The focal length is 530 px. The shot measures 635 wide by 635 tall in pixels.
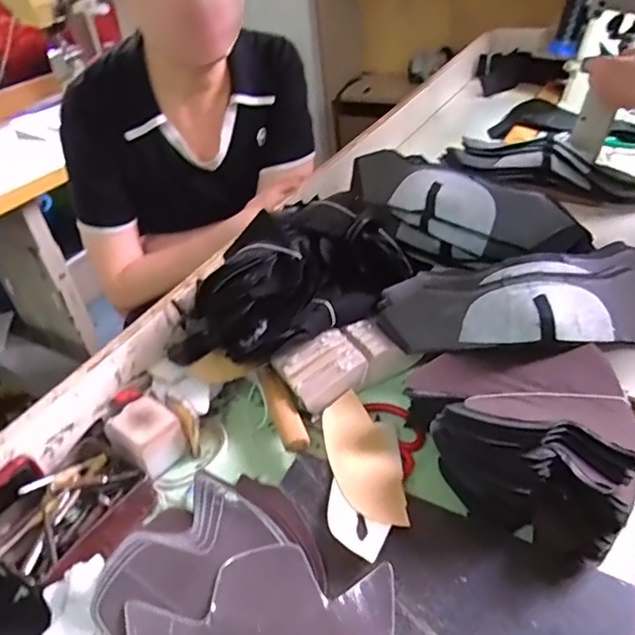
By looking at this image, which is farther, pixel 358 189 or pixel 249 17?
pixel 249 17

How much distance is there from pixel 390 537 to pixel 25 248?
1.420 metres

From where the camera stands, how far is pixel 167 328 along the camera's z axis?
63.8 cm

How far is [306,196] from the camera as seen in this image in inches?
33.54

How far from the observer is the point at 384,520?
448 mm

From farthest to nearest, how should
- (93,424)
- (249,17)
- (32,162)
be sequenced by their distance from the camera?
1. (249,17)
2. (32,162)
3. (93,424)

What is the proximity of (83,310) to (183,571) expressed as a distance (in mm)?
1322

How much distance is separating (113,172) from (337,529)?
65.6cm

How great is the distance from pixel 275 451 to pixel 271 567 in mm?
146

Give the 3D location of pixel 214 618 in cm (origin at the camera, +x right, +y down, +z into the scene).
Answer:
(-7.7, 22.6, 39.4)

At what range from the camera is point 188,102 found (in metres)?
0.813

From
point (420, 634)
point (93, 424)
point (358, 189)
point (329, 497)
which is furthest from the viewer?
point (358, 189)

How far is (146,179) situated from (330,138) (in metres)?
1.541

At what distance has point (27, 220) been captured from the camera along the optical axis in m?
1.402

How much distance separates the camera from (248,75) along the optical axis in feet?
2.730

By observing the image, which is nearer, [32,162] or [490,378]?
[490,378]

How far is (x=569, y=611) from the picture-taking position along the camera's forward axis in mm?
394

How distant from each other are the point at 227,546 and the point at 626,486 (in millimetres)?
317

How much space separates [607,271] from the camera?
21.96 inches

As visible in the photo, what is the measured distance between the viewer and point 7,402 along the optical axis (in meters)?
1.750

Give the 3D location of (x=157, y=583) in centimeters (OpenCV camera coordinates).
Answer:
(-12.6, 20.8, 41.3)

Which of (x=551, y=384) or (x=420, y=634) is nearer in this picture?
(x=420, y=634)

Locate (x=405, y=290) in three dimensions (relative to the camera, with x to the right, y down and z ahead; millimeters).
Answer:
(101, -31, 608)
